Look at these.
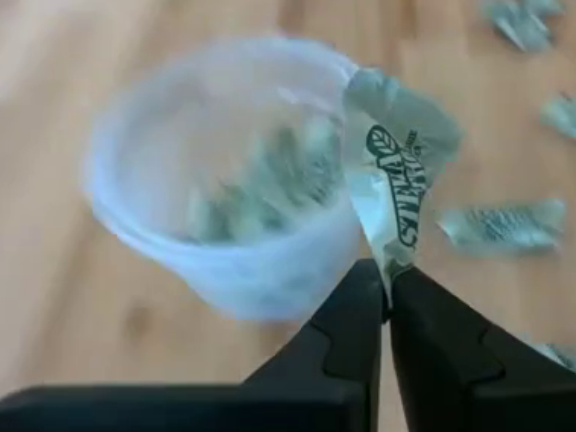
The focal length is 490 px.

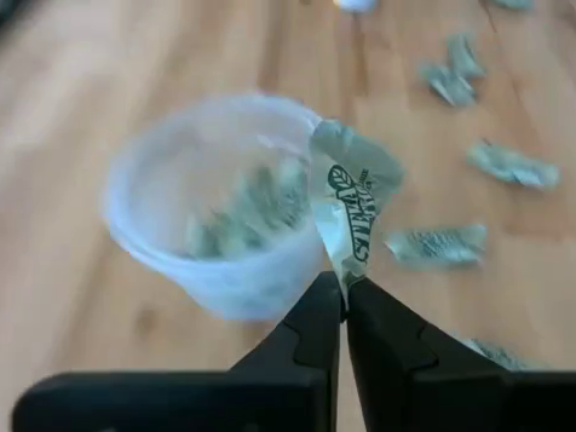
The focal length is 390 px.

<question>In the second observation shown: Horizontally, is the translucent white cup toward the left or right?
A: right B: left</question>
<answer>B</answer>
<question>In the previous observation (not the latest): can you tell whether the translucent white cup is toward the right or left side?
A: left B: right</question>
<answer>A</answer>
